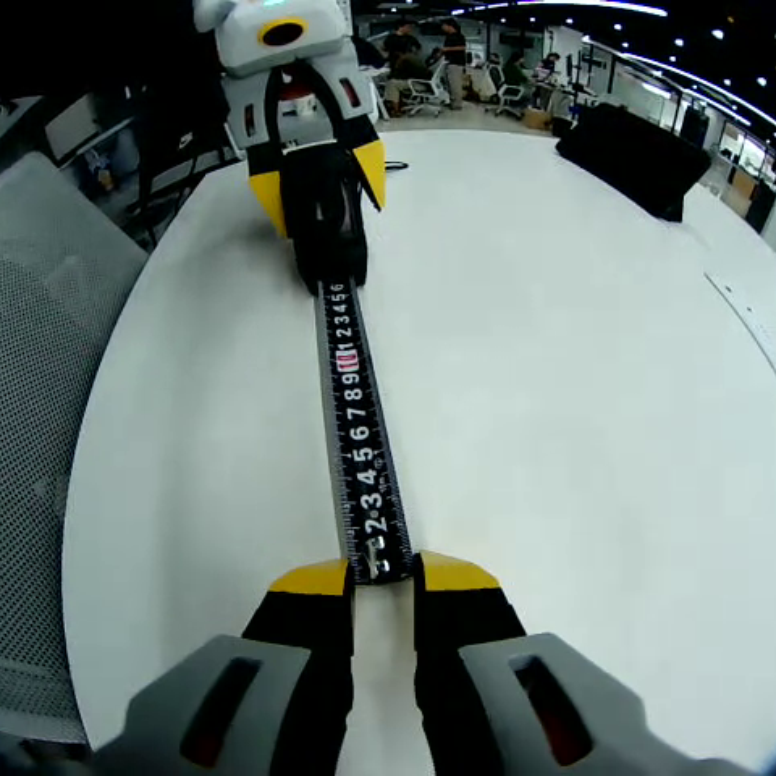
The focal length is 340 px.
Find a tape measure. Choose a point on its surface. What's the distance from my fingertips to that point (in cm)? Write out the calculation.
Where the fingertips would meet: pixel (382, 553), depth ≈ 12.5 cm
Tape measure: pixel (369, 508), depth ≈ 12.6 cm
Ahead = object depth − fingertip depth = 12.6 − 12.5 = 0.1 cm
Right of the fingertips ≈ -0.5 cm
Down from the fingertips ≈ -1.9 cm
Total distance = √(ahead² + right² + down²) = √(0.1² + (-0.5)² + (-1.9)²) = 2.0 cm
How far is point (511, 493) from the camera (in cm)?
13.6
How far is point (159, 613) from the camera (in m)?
0.11
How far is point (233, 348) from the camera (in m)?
0.20
